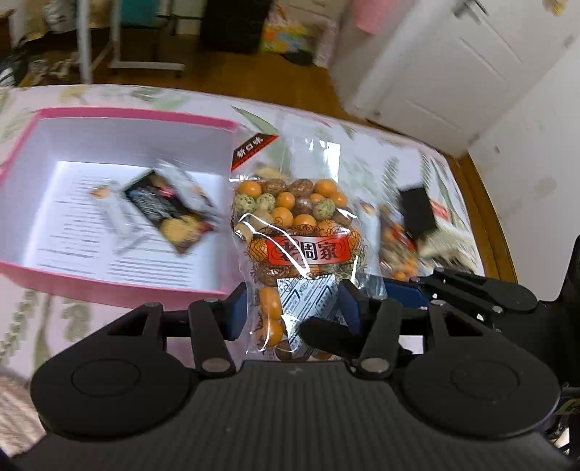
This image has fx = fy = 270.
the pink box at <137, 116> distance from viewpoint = 26.8 centimetres
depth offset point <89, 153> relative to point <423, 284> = 13.0 centimetres
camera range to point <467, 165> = 154.8 centimetres
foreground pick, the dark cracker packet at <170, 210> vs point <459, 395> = point <459, 395>
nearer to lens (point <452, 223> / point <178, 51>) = point <452, 223>
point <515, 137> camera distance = 117.5 centimetres
